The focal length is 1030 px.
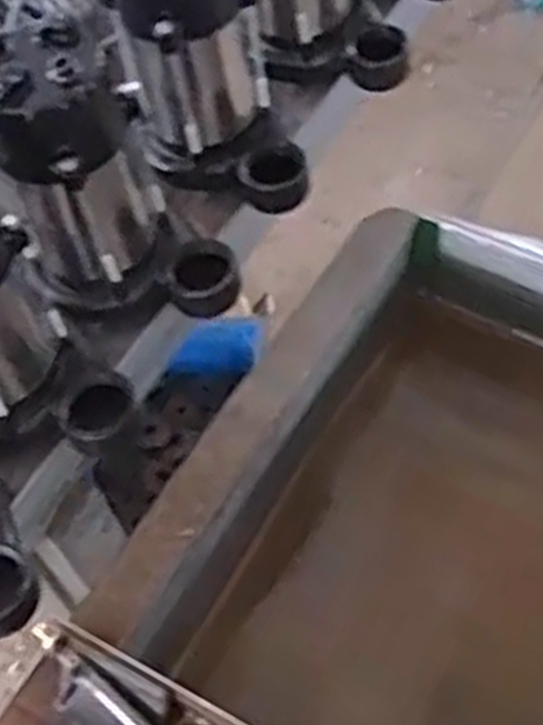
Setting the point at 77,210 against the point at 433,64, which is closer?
the point at 77,210

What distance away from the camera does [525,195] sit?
5.807 feet

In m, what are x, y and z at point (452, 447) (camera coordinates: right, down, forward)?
(0.148, 0.070, 0.841)

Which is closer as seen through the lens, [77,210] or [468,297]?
[77,210]

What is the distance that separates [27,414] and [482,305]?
37.3cm

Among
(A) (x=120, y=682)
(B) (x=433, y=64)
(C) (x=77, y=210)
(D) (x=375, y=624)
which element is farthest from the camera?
(B) (x=433, y=64)

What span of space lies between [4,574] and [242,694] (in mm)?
237

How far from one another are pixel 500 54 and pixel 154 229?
142.2cm

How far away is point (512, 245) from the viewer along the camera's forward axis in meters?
0.849

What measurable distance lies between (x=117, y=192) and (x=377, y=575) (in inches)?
14.04

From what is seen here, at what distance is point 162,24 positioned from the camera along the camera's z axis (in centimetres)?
73.1

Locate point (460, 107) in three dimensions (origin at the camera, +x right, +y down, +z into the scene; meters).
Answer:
(0.358, -0.482, 1.965)

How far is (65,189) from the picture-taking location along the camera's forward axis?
26.94 inches

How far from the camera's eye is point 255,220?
848 millimetres

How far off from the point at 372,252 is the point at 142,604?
32.5 cm

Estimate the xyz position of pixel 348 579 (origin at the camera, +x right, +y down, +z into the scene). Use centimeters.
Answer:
(6.2, 17.4, 82.0)

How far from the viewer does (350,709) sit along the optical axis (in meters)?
0.780

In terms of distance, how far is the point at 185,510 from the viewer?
0.699 m

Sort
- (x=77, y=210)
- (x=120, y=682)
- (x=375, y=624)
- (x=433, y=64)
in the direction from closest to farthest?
(x=120, y=682) → (x=77, y=210) → (x=375, y=624) → (x=433, y=64)

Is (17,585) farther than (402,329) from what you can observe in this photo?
No

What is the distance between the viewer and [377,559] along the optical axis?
0.822 meters

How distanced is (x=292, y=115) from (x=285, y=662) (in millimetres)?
446

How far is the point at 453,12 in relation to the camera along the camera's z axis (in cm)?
205.6
